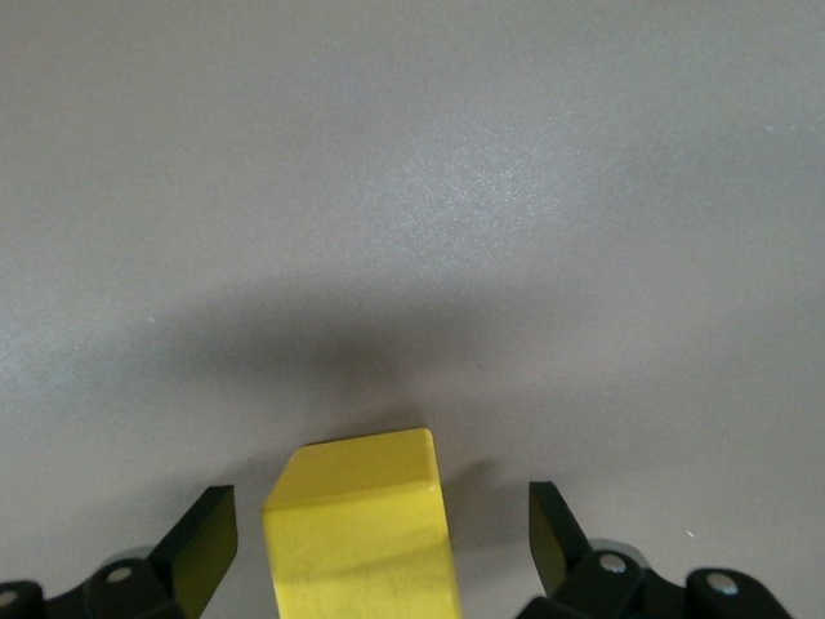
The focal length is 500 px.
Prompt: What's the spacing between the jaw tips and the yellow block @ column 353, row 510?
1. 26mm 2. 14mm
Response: 1.

